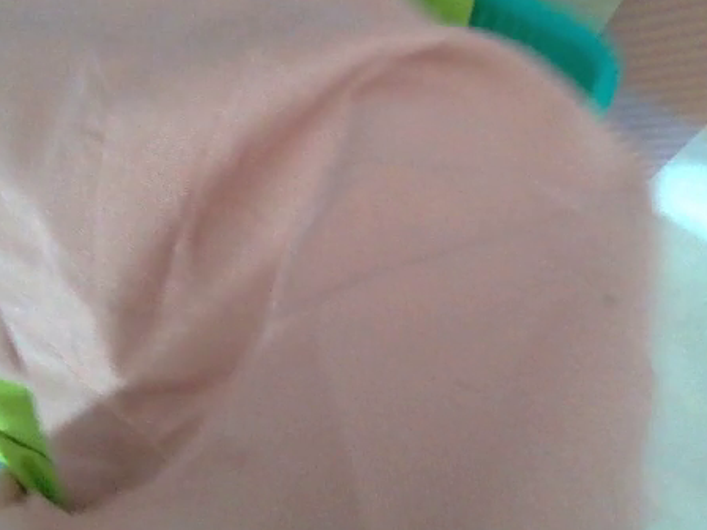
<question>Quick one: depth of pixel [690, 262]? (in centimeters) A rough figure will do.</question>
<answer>44 cm</answer>
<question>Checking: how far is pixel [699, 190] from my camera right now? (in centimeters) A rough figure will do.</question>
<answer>42 cm</answer>
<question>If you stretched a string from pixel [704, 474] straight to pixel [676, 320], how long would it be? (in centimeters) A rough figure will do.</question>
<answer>10 cm</answer>
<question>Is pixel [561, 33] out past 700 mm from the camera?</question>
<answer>no</answer>
